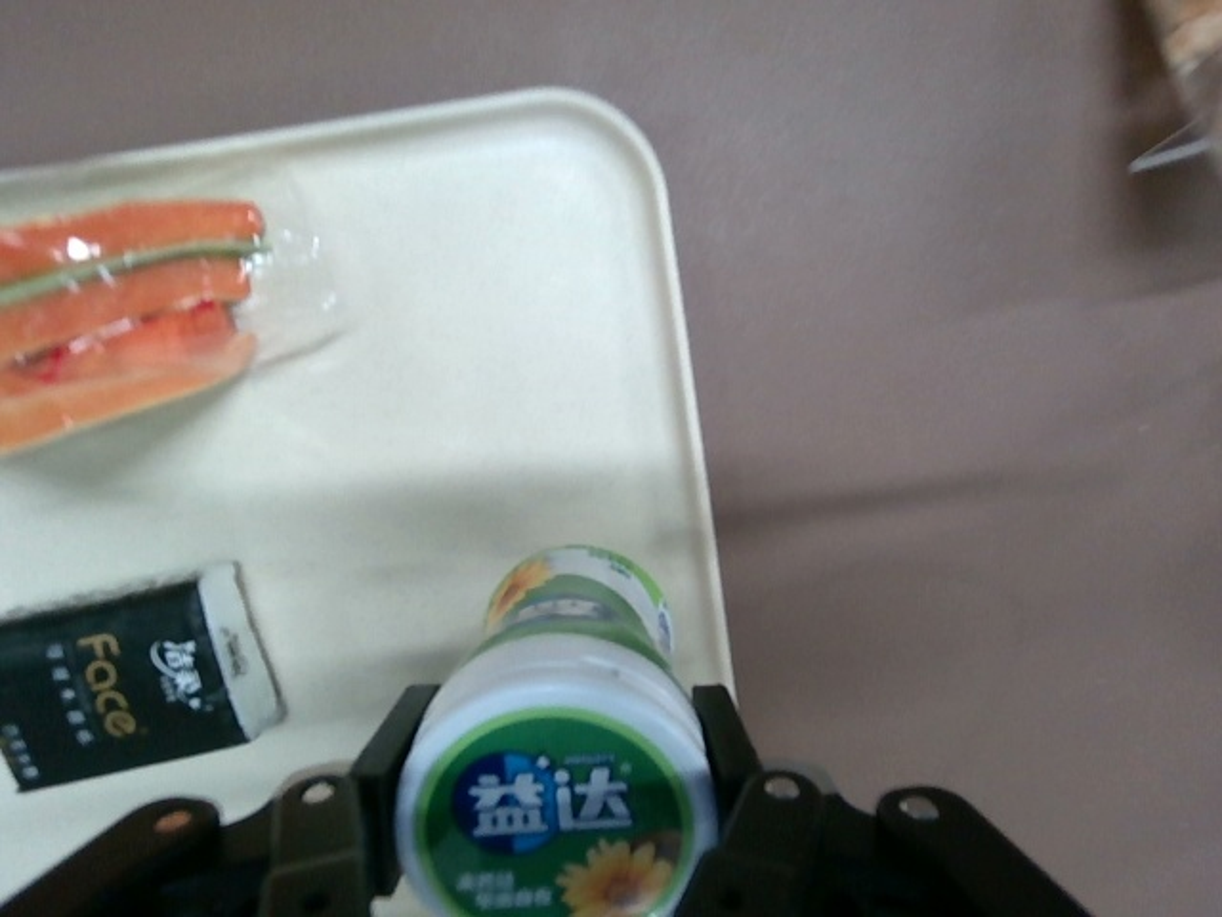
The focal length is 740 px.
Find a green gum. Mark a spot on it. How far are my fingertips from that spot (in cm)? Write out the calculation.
Where the fingertips would meet: pixel (573, 712), depth ≈ 15.5 cm
Green gum: pixel (575, 755), depth ≈ 11.5 cm
Ahead = object depth - fingertip depth = 11.5 - 15.5 = -4.0 cm
Right of the fingertips ≈ 0.3 cm
Down from the fingertips ≈ -0.7 cm
Total distance = √(ahead² + right² + down²) = √((-4.0)² + 0.3² + (-0.7)²) = 4.1 cm
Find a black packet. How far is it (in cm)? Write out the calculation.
Location: (125, 673)
Opposite edges: (108, 598), (151, 765)
Size in pixels = √((151 - 108)² + (765 - 598)²) = 172 px
Real size ≈ 5.2 cm
Depth = focal length · real size / size in pixels = 740 · 5.2 / 172 = 22.4 cm
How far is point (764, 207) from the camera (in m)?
0.228
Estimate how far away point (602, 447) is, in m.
0.235
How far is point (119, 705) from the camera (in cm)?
21.5
